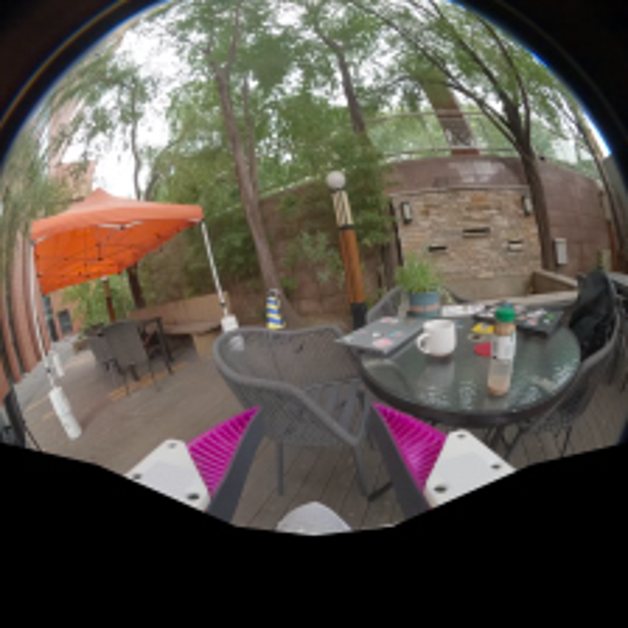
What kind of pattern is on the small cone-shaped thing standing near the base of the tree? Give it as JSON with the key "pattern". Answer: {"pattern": "stripes"}
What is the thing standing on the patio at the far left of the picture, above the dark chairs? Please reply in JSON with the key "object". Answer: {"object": "canopy tent"}
What is the direct line distance between the white cup at pixel 438,337 and point 360,292 in feet? Just the number. Answer: 7.8
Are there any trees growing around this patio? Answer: Yes, there are several trees around the patio.
Could you estimate how far the white cup at pixel 438,337 is from the camera in feet? Just the number. Answer: 1.9
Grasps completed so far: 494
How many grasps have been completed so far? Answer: 494 grasps
